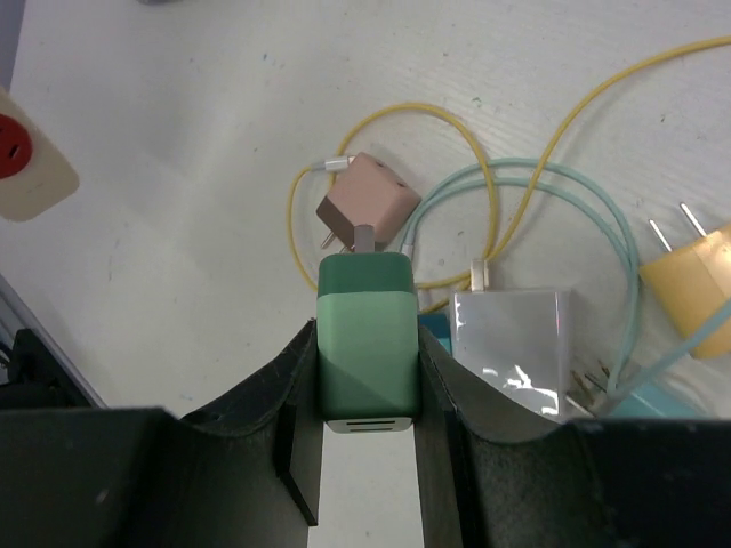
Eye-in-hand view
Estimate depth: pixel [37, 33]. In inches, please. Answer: 18.1
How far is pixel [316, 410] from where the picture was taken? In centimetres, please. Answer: 7.8
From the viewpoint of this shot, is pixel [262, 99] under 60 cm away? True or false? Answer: True.
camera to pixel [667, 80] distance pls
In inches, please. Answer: 7.6
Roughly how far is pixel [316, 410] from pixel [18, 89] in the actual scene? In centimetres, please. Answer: 60.1
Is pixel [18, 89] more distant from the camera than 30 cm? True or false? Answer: True.
